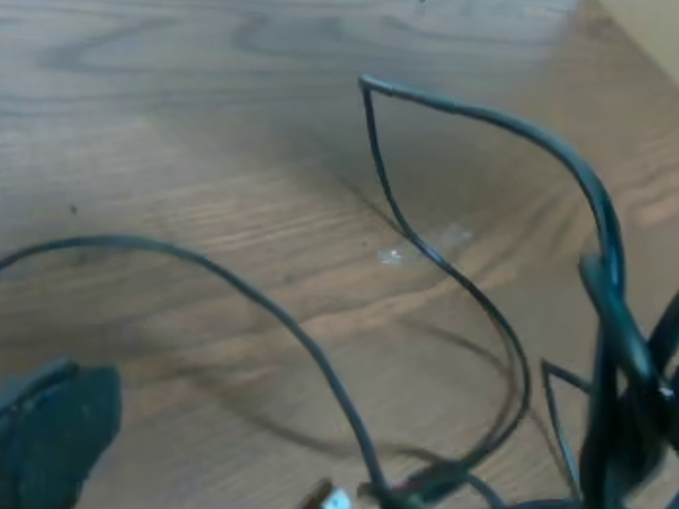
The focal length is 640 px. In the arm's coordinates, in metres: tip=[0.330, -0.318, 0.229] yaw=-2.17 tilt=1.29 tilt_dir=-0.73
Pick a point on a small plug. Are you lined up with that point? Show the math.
Small plug: at (324, 504)
Where the gripper would land, going straight down: below the picture
Error right in the picture ≈ 0.068 m
Error up in the picture ≈ 0.066 m
Picture right, in the arm's axes = (cos(yaw), sin(yaw)) = (cos(-2.17), sin(-2.17)) = (-0.564, -0.826)
Picture up, in the arm's axes = (-sin(yaw), cos(yaw)) = (0.826, -0.564)
Move = error right × picture right + error up × picture up = 0.068 × (-0.564, -0.826) + 0.066 × (0.826, -0.564) = (0.016, -0.093) m
New position = tip + move = (0.330, -0.318) + (0.016, -0.093) = (0.346, -0.411) m
Distance to move = √(0.016² + (-0.093)²) = 0.094 m
Lined up (within 0.02 m)? 0.094 ≥ 0.02, so no
